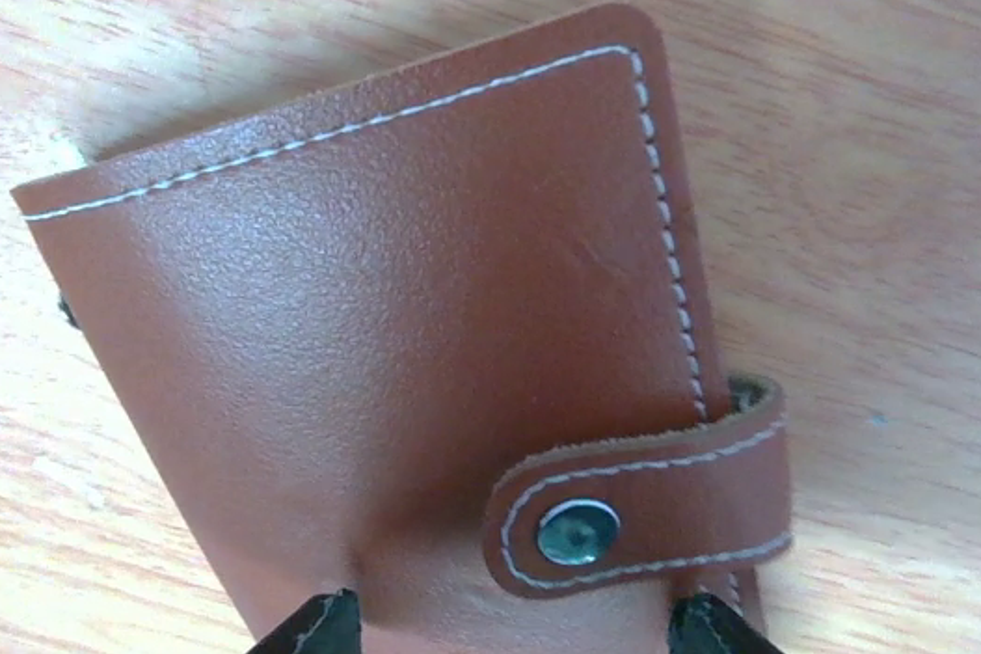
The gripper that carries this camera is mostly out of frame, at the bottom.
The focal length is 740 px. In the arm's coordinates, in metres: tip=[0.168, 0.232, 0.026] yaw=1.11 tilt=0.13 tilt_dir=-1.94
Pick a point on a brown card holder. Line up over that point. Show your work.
Brown card holder: pixel (393, 312)
Going straight down, the gripper lands at: (518, 612)
Offset right in the picture ≈ -0.014 m
Offset up in the picture ≈ 0.043 m
Picture right, in the arm's axes = (cos(yaw), sin(yaw)) = (cos(1.11), sin(1.11)) = (0.445, 0.896)
Picture up, in the arm's axes = (-sin(yaw), cos(yaw)) = (-0.896, 0.445)
Move = offset right × picture right + offset up × picture up = -0.014 × (0.445, 0.896) + 0.043 × (-0.896, 0.445) = (-0.045, 0.007) m
New position = tip + move = (0.168, 0.232) + (-0.045, 0.007) = (0.123, 0.239) m
Distance to move = √((-0.045)² + 0.007²) = 0.046 m
Lined up before moving (within 0.02 m)? 0.046 ≥ 0.02, so no
